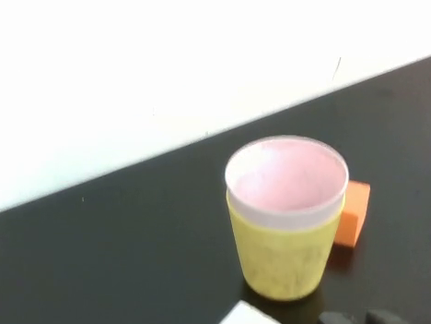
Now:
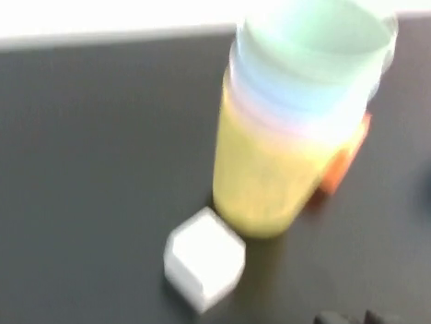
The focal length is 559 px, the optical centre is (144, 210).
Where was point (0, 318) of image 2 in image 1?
out of view
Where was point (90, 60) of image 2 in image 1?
[110, 172]
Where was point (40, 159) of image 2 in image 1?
[84, 274]
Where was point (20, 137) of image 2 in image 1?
[64, 258]
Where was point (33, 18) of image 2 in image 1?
[53, 152]
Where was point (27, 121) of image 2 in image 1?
[67, 242]
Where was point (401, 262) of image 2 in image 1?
out of view
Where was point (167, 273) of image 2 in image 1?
out of view
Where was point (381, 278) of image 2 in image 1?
[422, 314]
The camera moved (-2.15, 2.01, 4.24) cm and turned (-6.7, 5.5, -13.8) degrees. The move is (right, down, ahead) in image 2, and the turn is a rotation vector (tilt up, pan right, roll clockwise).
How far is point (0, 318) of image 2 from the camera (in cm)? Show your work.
Match in image 1: out of view, so can't triangulate
Depth by eye ≈ 34.8 cm
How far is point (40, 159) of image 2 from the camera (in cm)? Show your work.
Match in image 1: (84, 274)
Lens distortion: small
Corrected for the turn = (84, 274) rotated by (6.7, -5.5, 13.8) degrees = (24, 187)
Shift in y = 187 − 159 = 28 px
Pixels from centre = 187 − 210 = -23 px
Depth = (focal length × move down − pixels from centre × move ahead) / shift = (559 × 2.01 − (-23) × 4.24) / 28 = (1123.59 − (-97.52)) / 28 = 1221.11 / 28 = 43.6 cm
